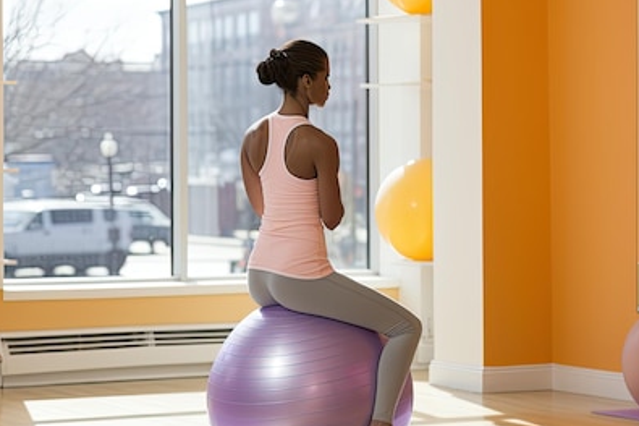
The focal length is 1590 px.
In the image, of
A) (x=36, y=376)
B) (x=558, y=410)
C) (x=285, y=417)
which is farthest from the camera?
(x=36, y=376)

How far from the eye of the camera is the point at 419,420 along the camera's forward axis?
6619mm

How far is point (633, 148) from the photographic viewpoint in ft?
23.7

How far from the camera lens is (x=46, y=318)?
8265 millimetres

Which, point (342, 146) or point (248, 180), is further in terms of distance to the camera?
point (342, 146)

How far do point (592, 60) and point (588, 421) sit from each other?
72.4 inches

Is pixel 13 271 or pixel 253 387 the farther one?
pixel 13 271

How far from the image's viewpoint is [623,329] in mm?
7295

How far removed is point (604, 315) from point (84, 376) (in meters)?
2.74

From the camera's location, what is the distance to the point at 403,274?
899cm

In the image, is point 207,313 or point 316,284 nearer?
point 316,284

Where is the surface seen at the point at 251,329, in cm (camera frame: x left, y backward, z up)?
(20, -463, -34)

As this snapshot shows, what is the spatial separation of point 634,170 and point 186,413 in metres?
2.30

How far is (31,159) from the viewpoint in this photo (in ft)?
28.1

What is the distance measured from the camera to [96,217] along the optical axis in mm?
8708

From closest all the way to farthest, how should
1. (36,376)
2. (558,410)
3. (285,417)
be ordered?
(285,417), (558,410), (36,376)

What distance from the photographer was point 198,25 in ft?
29.3

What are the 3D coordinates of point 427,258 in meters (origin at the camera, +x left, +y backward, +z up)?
(-0.54, -7.98, -0.23)

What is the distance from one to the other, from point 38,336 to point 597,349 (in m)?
2.84

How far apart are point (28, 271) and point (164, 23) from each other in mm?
1578

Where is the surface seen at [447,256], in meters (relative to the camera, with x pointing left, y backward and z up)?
(-0.62, -7.73, -0.21)

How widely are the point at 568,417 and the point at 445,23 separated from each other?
210 cm

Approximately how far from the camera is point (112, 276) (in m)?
8.71
